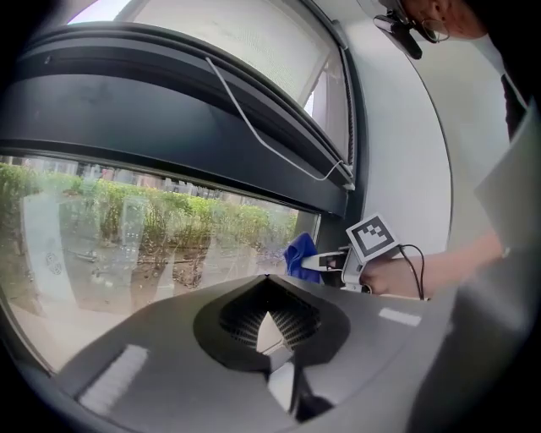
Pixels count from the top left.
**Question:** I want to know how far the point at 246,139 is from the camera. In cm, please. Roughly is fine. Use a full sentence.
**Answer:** The point at 246,139 is at a depth of 12 cm.

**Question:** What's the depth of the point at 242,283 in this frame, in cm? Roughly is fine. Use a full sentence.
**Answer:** The range from the camera to the point at 242,283 is 7 cm.

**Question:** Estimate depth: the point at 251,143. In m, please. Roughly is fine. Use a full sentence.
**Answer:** The point at 251,143 sits 0.12 m from the camera.

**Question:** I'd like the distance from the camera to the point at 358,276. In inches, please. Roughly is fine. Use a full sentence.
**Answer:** In camera coordinates, the point at 358,276 has a depth of 6 in.

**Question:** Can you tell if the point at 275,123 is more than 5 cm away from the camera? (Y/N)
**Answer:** Y

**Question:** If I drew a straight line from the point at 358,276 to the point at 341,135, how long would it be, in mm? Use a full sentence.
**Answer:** The vector from the point at 358,276 to the point at 341,135 has a length of 376 mm.

